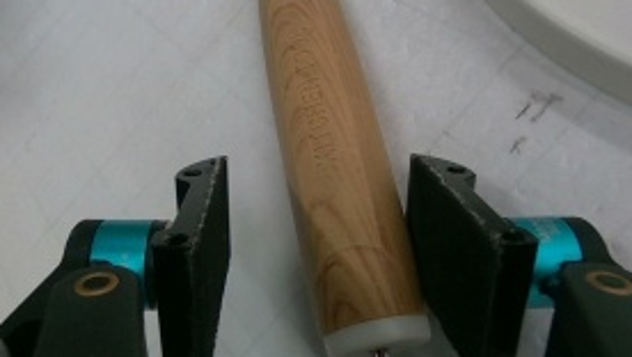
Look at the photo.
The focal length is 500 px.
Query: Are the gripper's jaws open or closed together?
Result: The jaws are open, with a gap between them.
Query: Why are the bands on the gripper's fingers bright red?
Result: They're teal, not red.
Query: distance from the wooden handle seen at <328, 120> to the spot at <310, 225>? Tell me briefly.
Result: About 2.5 centimetres, straight-line.
Query: What distance is the spot at <104, 117> from the camera at? Tell me briefly.
Result: Around 16.4 centimetres.
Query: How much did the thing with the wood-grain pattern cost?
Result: The photo can't show its price.
Query: The spot at <548, 3> further away than the spot at <472, 216>?
Result: yes
Query: What is the depth value of the wooden handle seen at <328, 120>? Use a full sentence.
Result: The camera is 11.6 centimetres from the wooden handle seen at <328, 120>.
